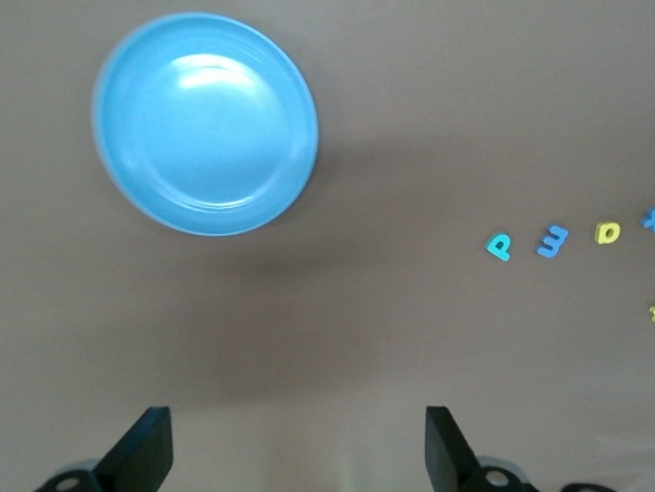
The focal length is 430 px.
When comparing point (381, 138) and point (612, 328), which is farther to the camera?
point (612, 328)

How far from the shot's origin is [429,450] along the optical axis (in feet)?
0.466

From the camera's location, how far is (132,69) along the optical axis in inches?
14.97

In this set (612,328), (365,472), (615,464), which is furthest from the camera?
(615,464)

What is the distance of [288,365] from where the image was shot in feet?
1.686

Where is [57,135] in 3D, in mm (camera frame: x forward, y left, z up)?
(401, 253, 103)

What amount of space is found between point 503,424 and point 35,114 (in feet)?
2.142

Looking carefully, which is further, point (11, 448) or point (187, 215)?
point (11, 448)

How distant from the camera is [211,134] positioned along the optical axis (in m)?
0.412

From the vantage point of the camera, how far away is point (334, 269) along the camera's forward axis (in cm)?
47.7

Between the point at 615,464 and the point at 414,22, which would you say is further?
the point at 615,464

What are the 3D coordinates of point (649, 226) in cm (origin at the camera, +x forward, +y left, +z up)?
(49.8, -37.6, 2.3)

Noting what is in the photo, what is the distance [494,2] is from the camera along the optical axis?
1.315 ft

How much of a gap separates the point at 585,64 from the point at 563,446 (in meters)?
0.509

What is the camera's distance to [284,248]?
0.463 meters

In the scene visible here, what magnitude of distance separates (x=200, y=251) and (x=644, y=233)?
20.04 inches

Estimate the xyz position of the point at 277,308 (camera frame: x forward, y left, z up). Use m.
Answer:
(0.487, 0.057, -0.071)

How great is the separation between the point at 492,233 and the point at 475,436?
0.294 metres

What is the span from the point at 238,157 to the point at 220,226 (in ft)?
0.230

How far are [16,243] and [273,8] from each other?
34.1cm

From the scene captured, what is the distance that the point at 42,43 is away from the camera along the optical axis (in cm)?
37.5

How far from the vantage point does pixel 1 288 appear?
44.5 centimetres

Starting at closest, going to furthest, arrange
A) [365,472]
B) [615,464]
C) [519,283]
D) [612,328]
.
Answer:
[519,283] → [612,328] → [365,472] → [615,464]
